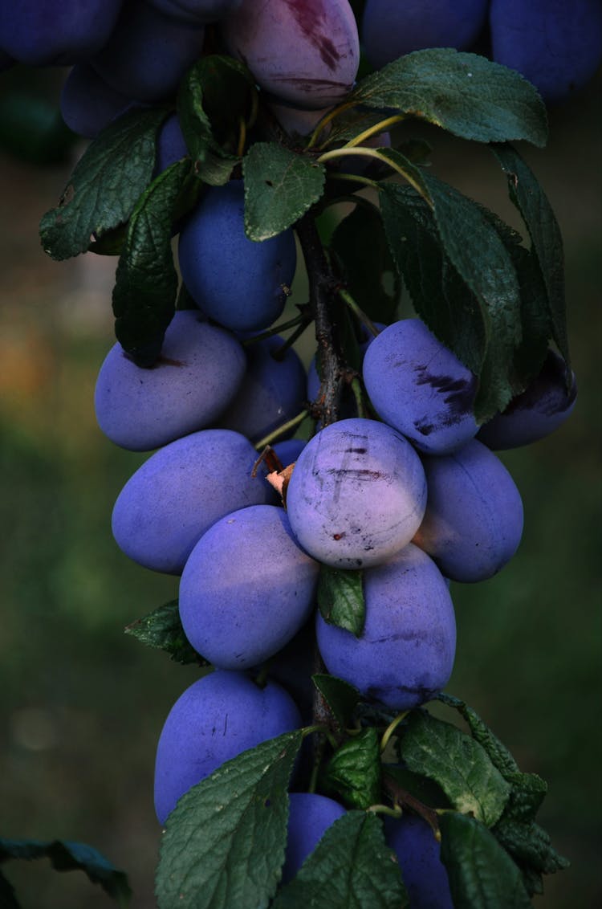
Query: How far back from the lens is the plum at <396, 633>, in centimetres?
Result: I'd say 38.3 cm.
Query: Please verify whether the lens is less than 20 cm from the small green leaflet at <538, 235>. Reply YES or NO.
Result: NO
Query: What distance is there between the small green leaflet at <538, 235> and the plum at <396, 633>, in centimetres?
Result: They're about 11.0 cm apart.
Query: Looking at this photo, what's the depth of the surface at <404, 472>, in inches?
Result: Somewhere near 14.8 in.
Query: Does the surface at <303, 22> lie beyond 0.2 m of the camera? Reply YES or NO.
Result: YES
